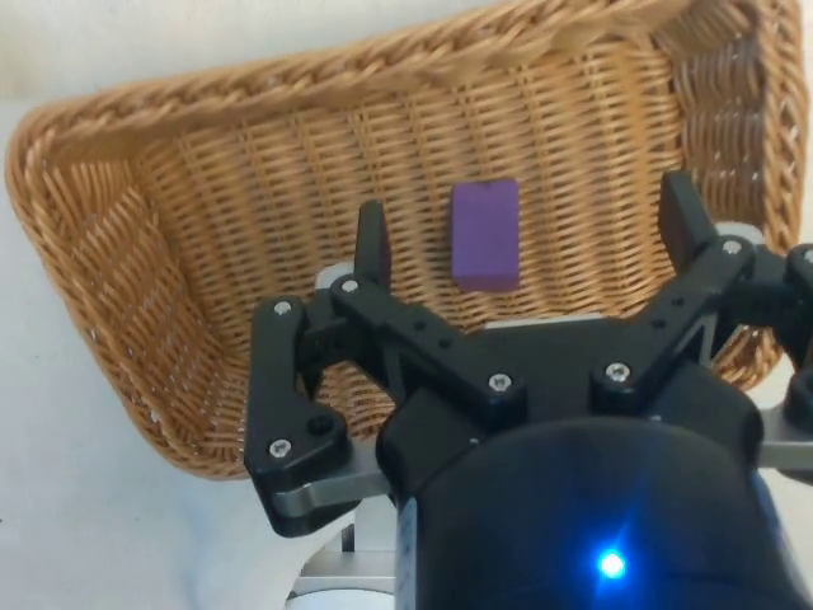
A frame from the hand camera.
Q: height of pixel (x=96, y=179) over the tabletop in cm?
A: 3.4 centimetres
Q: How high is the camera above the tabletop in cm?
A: 33.0 centimetres
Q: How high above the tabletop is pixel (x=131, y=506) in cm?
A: 0.0 centimetres
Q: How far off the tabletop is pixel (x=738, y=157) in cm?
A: 3.7 centimetres
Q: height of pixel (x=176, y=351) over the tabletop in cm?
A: 3.2 centimetres
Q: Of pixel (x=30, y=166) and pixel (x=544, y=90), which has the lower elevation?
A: Pixel (x=544, y=90)
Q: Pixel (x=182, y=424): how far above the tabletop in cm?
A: 5.4 centimetres
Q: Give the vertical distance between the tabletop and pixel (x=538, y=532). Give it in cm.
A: 26.1 centimetres
